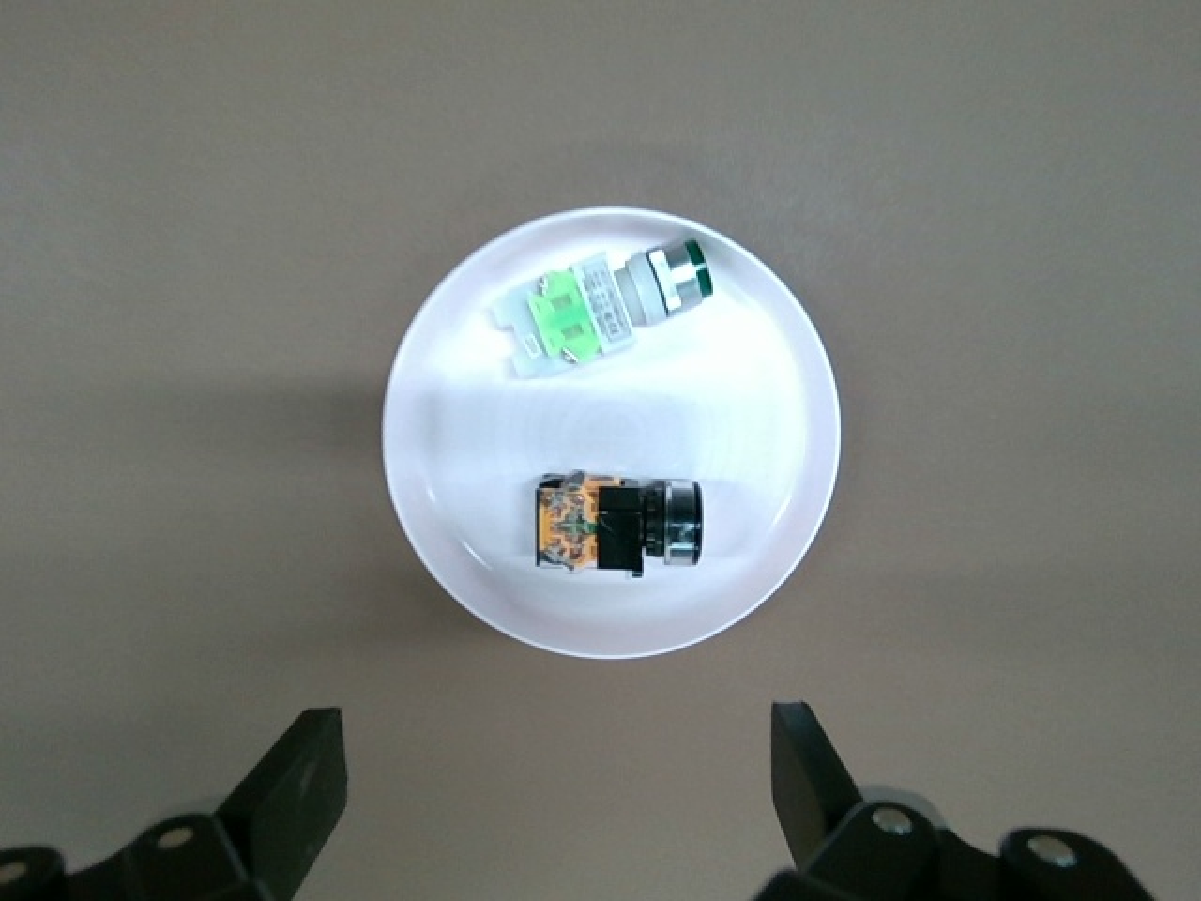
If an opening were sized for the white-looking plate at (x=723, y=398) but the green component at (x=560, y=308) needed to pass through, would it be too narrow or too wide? too wide
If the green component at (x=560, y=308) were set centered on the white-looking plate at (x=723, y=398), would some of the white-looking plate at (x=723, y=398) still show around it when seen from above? yes
